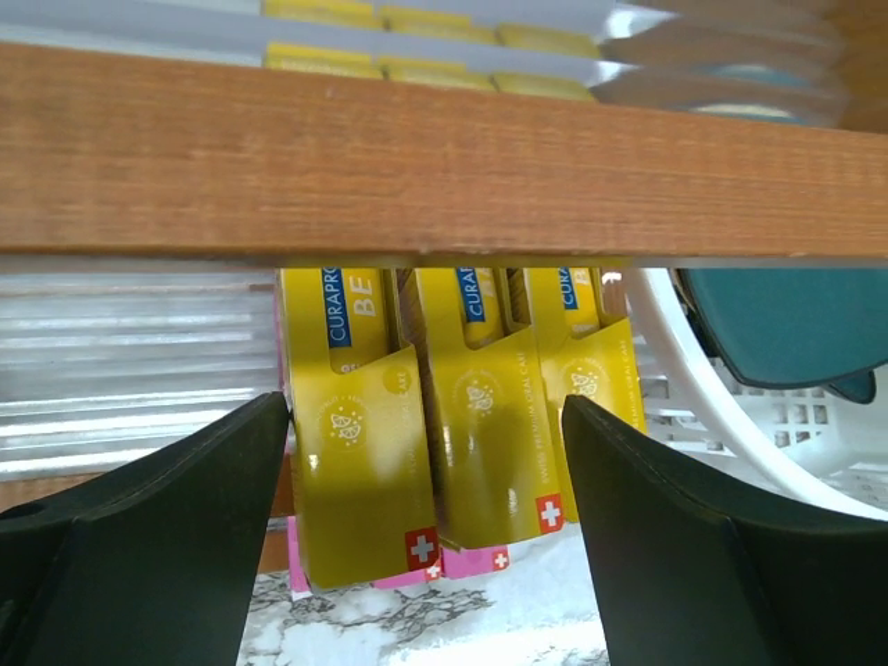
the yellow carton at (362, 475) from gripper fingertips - 0.024 m
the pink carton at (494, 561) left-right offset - right: 0.031 m
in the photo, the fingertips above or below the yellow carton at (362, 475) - above
